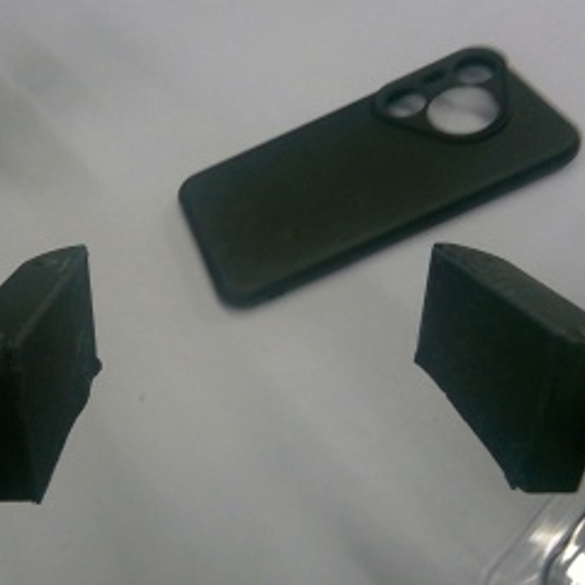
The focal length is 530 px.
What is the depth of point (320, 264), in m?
0.219
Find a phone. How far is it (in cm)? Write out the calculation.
Pixel: (376, 166)
Endpoints: (200, 248), (540, 95)
Size in pixels = √((540 - 200)² + (248 - 95)²) = 373 px
Real size ≈ 16.5 cm
Distance from the camera = focal length · real size / size in pixels = 530 · 16.5 / 373 = 23.4 cm
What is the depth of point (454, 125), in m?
0.241
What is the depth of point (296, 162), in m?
0.249
